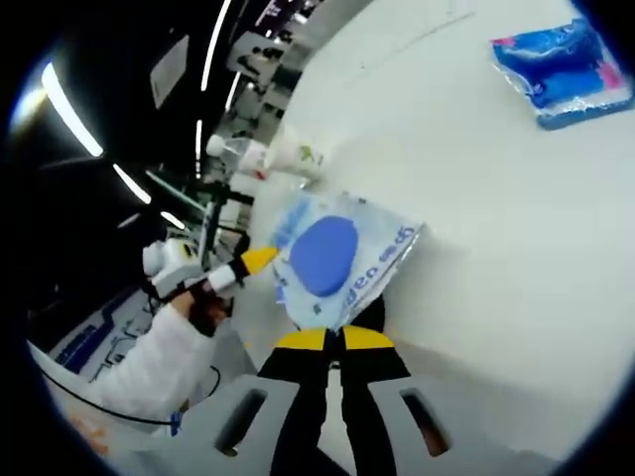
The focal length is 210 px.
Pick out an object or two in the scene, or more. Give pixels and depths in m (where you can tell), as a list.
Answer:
- table (476,198): 0.112 m
- small blue tissue pack (561,70)
- packet (333,258): 0.173 m
- white sleeve (149,367)

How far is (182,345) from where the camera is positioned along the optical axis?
0.182 metres

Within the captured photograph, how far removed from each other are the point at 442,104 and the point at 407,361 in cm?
21.6

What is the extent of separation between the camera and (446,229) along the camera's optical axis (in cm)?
12.8

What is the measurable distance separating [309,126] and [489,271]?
1.458 ft

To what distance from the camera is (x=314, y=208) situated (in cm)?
25.8

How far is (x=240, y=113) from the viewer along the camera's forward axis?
12.310 ft

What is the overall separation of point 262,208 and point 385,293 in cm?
47.7

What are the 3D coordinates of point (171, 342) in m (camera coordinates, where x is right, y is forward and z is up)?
(-0.192, 0.173, -0.135)

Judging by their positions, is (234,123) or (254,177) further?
(234,123)

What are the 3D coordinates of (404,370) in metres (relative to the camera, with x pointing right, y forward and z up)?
(0.028, 0.063, -0.052)

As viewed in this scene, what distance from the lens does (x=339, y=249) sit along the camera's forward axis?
17.3 centimetres

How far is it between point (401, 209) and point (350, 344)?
11.9 centimetres

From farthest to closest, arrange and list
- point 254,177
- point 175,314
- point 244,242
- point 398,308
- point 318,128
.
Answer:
point 244,242 → point 318,128 → point 254,177 → point 175,314 → point 398,308

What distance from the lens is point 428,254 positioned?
0.136 m

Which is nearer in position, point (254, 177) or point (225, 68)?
point (254, 177)

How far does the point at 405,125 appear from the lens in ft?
0.599

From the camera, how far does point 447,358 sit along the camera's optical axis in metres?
0.099
